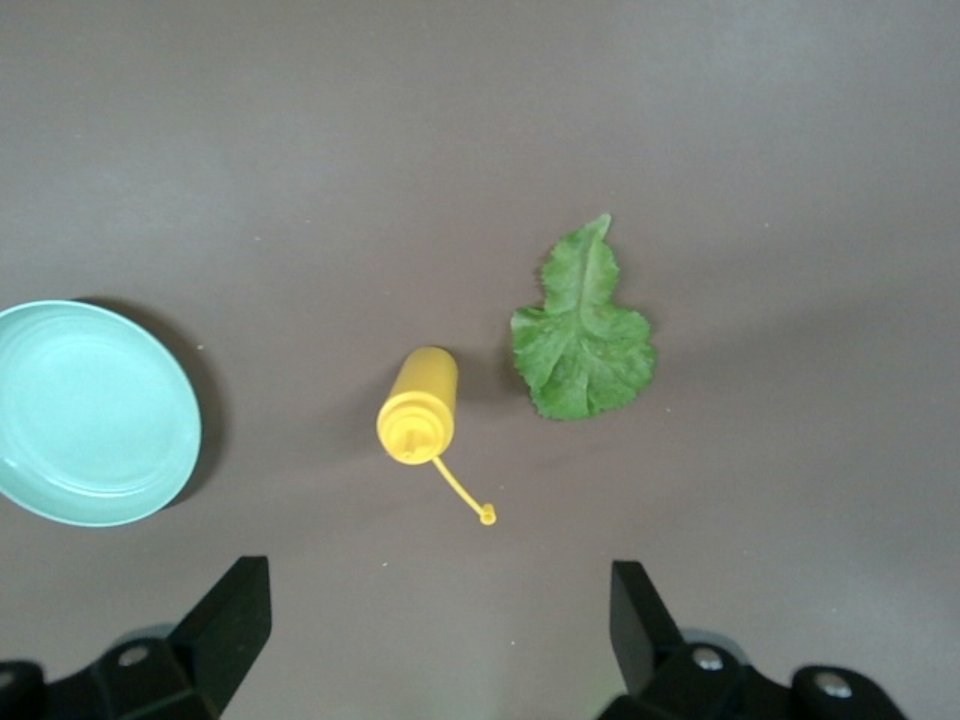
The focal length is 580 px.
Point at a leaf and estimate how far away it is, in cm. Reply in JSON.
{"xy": [585, 359], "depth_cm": 48.7}
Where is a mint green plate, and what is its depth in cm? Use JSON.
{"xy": [98, 404], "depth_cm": 49.2}
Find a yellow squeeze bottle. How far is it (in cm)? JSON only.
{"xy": [414, 420], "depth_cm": 35.0}
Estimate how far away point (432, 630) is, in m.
0.56
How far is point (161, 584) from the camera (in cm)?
54.6
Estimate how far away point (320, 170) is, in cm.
45.2
